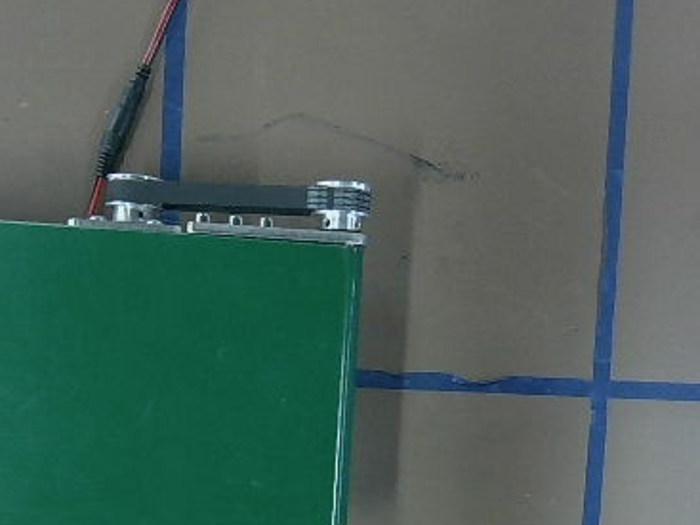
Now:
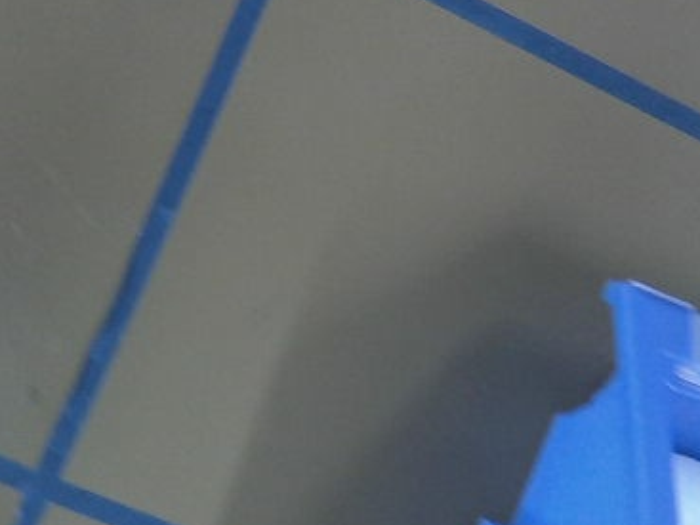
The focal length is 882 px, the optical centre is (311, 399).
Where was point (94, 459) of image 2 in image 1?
[626, 358]
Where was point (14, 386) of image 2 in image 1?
[561, 328]
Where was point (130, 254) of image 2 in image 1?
[605, 210]
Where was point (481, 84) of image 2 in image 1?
out of view
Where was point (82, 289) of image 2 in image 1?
[582, 245]
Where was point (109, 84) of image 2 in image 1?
[554, 101]
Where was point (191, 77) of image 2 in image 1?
[603, 75]
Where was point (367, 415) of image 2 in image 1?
out of view
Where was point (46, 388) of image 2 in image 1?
[581, 321]
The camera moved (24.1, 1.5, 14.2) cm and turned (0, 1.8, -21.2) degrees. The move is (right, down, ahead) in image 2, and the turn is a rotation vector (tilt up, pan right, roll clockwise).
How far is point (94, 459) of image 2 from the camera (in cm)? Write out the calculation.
Match in image 1: (626, 358)
Lens distortion: small
With the camera's turn undone = (626, 358) rotated by (0, -1.8, 21.2) degrees = (589, 469)
Parallax in x = 589 - 94 = 495 px
Pixels from centre = 589 - 311 = 278 px
Depth = (focal length * move right - pixels from centre * move ahead) / parallax = (882 * 24.1 - 278 * 14.2) / 495 = (21256.2 - 3947.6) / 495 = 17308.6 / 495 = 35.0 cm
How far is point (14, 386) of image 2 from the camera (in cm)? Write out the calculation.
Match in image 1: (561, 328)
Lens distortion: small
With the camera's turn undone = (561, 328) rotated by (0, -1.8, 21.2) degrees = (541, 418)
Parallax in x = 541 - 14 = 527 px
Pixels from centre = 541 - 311 = 230 px
Depth = (focal length * move right - pixels from centre * move ahead) / parallax = (882 * 24.1 - 230 * 14.2) / 527 = (21256.2 - 3266) / 527 = 17990.2 / 527 = 34.1 cm
